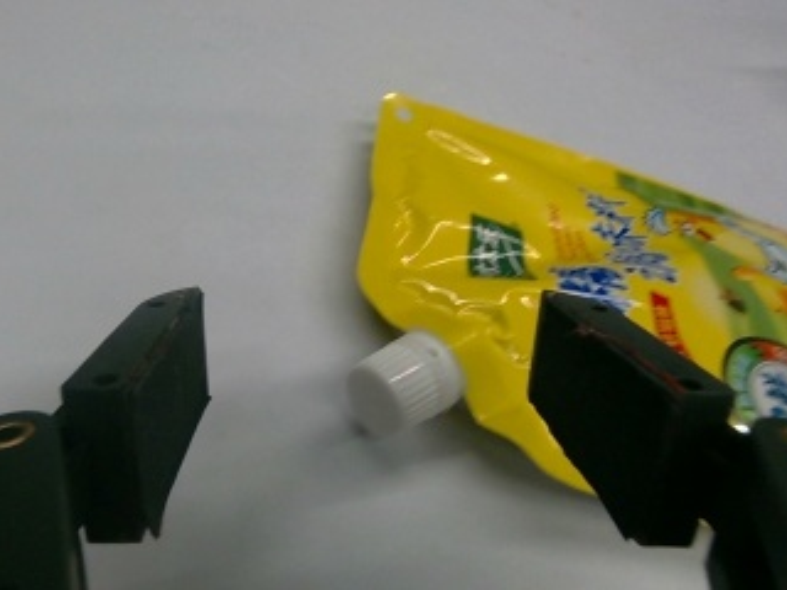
Can u tell how long the ribbed white cap is
Roughly is fine. Write numbers in words. Three centimetres.
How wide is the ribbed white cap, for grasping purposes? Roughly is fine. Write numbers in words. Two centimetres.
